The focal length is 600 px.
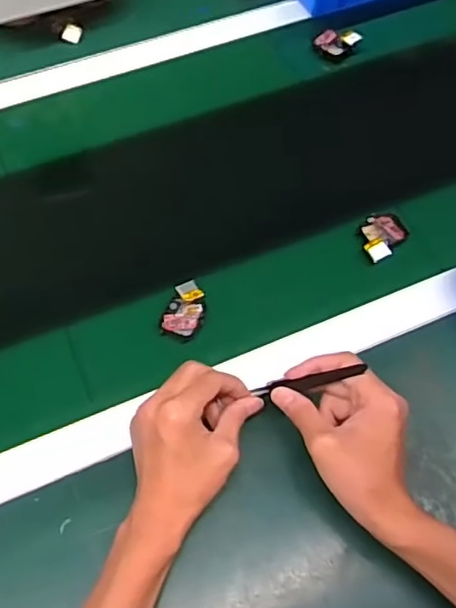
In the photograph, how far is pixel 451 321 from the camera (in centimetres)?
54.5

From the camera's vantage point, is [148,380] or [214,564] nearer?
[214,564]

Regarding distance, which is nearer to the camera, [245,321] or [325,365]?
[325,365]

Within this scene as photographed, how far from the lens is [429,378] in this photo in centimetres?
52.8

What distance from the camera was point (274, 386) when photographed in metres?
0.49

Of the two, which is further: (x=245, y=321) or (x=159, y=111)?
(x=159, y=111)

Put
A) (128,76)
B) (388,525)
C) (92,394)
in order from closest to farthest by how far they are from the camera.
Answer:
(388,525), (92,394), (128,76)

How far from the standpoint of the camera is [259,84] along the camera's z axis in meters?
0.75

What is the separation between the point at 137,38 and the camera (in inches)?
30.52

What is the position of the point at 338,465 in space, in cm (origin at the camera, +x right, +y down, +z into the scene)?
(8.1, 11.9, 43.6)

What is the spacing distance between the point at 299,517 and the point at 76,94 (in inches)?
21.84

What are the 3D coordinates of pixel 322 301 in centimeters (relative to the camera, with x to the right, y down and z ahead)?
(9.2, -0.2, 58.2)

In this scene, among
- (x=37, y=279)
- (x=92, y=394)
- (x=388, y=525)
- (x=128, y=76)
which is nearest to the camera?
(x=388, y=525)

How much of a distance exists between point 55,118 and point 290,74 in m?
0.29

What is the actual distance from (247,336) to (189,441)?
0.544ft

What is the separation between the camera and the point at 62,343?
1.787ft

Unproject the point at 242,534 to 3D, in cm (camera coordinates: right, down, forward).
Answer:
(1.1, 18.2, 46.5)

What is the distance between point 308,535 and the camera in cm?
47.0

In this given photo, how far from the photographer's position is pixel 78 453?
0.53 m

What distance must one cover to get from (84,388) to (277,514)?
20.0 cm

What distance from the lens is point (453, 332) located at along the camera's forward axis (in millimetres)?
542

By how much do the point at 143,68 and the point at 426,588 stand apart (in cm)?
64.1

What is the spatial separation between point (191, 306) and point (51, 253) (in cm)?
46.3
